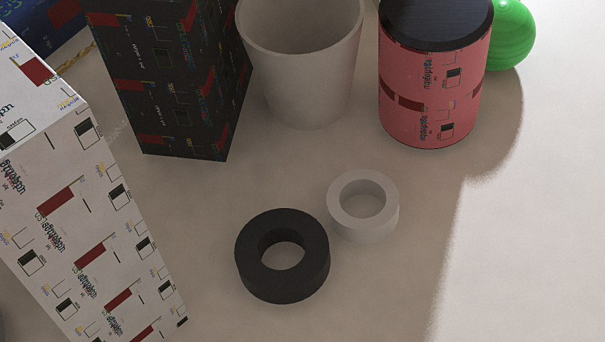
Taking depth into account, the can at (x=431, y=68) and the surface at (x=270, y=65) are 10.8 cm apart.
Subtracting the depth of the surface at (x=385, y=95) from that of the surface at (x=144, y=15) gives -8.3 cm.
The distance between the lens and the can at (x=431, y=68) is 48.8 cm.
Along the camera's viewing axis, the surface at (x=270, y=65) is 51.3 cm out.
